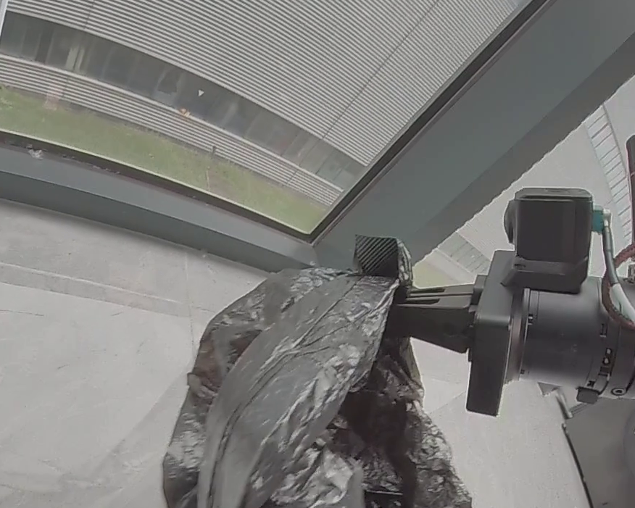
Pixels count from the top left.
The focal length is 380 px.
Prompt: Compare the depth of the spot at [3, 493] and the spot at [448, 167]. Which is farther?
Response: The spot at [448, 167]

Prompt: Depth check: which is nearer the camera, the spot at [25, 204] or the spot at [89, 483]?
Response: The spot at [89, 483]

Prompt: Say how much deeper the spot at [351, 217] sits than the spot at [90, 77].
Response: ~251 mm

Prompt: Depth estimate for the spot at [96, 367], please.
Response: ~338 mm

